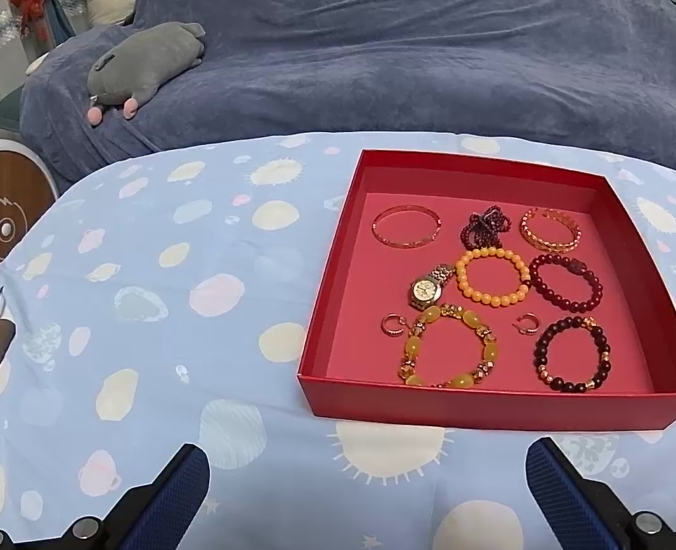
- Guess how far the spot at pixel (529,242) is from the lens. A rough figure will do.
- 32 cm
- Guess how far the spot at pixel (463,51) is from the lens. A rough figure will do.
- 94 cm
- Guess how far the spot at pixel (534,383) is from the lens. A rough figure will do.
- 22 cm
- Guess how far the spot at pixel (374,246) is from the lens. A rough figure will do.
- 33 cm
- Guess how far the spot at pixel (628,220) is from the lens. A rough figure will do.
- 26 cm
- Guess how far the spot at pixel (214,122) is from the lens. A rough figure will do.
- 90 cm
